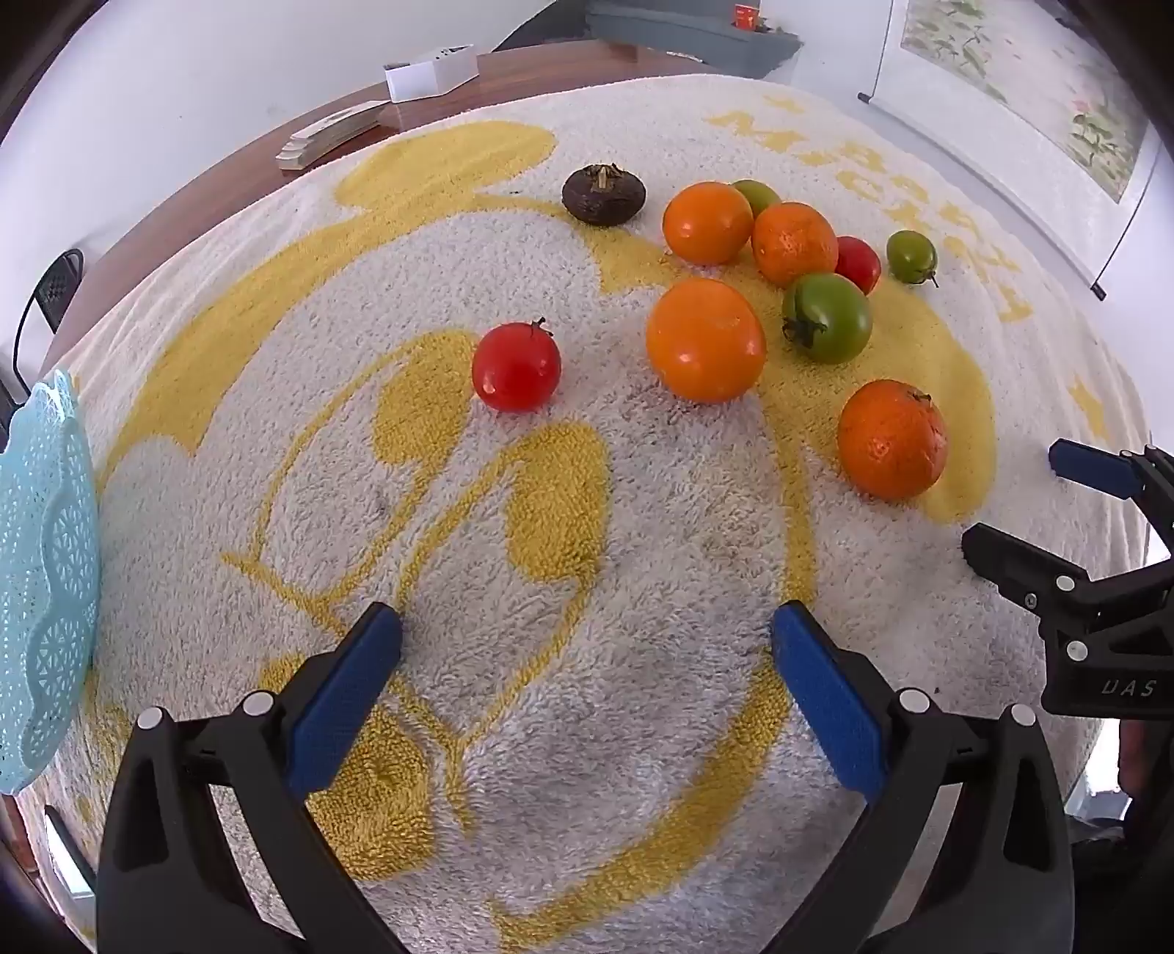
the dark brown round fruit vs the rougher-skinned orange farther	The dark brown round fruit.
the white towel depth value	0.105 metres.
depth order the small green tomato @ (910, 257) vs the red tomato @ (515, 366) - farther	The small green tomato.
